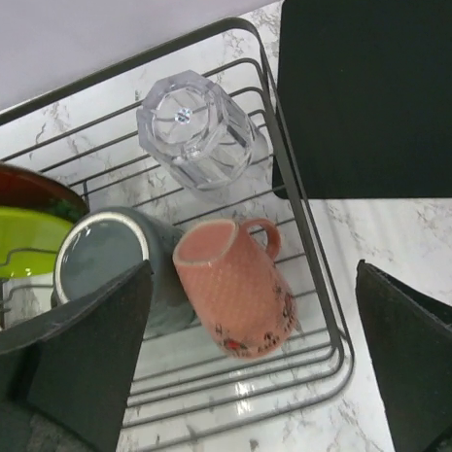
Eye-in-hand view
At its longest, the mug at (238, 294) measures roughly 98 millimeters.
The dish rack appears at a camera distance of 419 millimeters.
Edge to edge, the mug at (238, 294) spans 65 millimeters.
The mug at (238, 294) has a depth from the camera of 236 millimeters.
